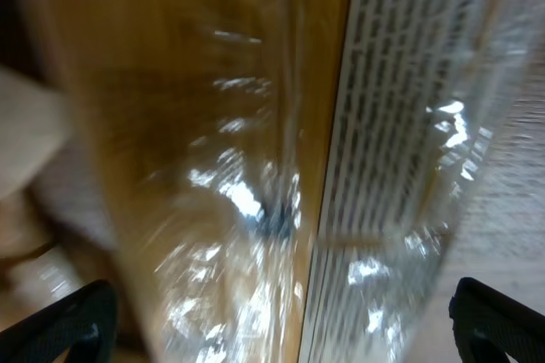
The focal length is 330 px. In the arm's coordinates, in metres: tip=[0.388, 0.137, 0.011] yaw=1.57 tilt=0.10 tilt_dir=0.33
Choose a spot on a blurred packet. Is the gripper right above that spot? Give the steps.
Blurred packet: pixel (277, 182)
Spot straight below the gripper: (292, 251)
Error right in the image ≈ -0.005 m
Error up in the image ≈ 0.027 m
Image right, in the arm's axes = (cos(yaw), sin(yaw)) = (cos(1.57), sin(1.57)) = (0.001, 1.000)
Image up, in the arm's axes = (-sin(yaw), cos(yaw)) = (-1.000, 0.001)
Move = error right × image right + error up × image up = -0.005 × (0.001, 1.000) + 0.027 × (-1.000, 0.001) = (-0.027, -0.005) m
Goal = tip + move = (0.388, 0.137) + (-0.027, -0.005) = (0.361, 0.132) m
Length of the move = √((-0.027)² + (-0.005)²) = 0.027 m
Lined up (within 0.02 m)? 0.027 ≥ 0.02, so no
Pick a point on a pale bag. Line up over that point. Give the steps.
Pale bag: pixel (9, 136)
Spot straight below the gripper: (292, 251)
Error right in the image ≈ -0.077 m
Error up in the image ≈ 0.042 m
Image right, in the arm's axes = (cos(yaw), sin(yaw)) = (cos(1.57), sin(1.57)) = (0.001, 1.000)
Image up, in the arm's axes = (-sin(yaw), cos(yaw)) = (-1.000, 0.001)
Move = error right × image right + error up × image up = -0.077 × (0.001, 1.000) + 0.042 × (-1.000, 0.001) = (-0.042, -0.077) m
Goal = tip + move = (0.388, 0.137) + (-0.042, -0.077) = (0.346, 0.060) m
Length of the move = √((-0.042)² + (-0.077)²) = 0.088 m
Lined up to begin with (within 0.02 m)? 0.088 ≥ 0.02, so no
